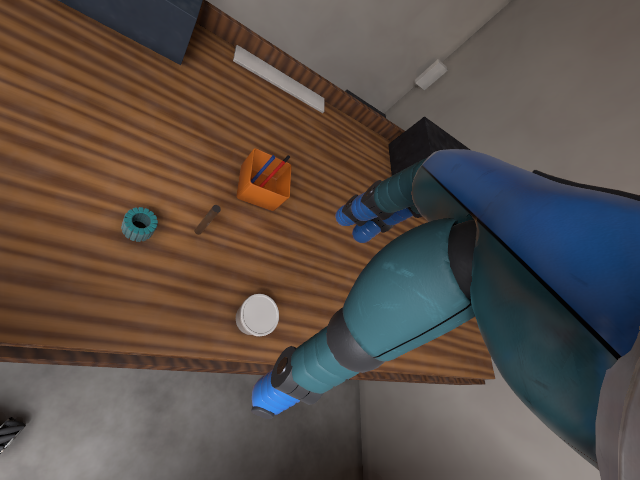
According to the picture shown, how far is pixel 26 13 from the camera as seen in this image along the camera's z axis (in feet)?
2.57

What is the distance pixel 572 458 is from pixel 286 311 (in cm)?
120.9

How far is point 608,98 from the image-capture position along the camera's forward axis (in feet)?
4.54

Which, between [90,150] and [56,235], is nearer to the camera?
[56,235]

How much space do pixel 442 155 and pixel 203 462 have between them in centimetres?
180.6

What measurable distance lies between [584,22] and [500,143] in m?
0.64

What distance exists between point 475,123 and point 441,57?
699 millimetres

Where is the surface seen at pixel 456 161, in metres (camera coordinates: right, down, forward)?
(0.045, -0.026, 0.106)

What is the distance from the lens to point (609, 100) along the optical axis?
1.38 metres

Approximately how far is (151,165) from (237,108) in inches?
15.24

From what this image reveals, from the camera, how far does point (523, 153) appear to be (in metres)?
1.63

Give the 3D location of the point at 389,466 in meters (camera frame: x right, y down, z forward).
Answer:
(0.387, 1.260, 1.776)

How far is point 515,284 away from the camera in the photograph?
0.199 ft

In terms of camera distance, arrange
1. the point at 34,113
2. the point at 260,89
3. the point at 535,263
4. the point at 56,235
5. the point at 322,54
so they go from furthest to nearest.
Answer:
the point at 322,54 → the point at 260,89 → the point at 34,113 → the point at 56,235 → the point at 535,263

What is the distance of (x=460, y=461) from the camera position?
1.48 m

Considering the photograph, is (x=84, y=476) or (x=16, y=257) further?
(x=84, y=476)

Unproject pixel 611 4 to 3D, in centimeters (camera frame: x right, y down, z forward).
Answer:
(134.5, -108.7, 147.4)

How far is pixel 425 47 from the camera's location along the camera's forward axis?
2210 mm

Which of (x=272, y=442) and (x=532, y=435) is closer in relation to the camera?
(x=532, y=435)

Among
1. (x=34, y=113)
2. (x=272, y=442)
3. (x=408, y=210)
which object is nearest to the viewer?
(x=408, y=210)

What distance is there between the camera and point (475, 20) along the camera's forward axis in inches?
80.66

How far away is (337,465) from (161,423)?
1025 millimetres

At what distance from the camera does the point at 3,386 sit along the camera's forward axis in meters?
1.19
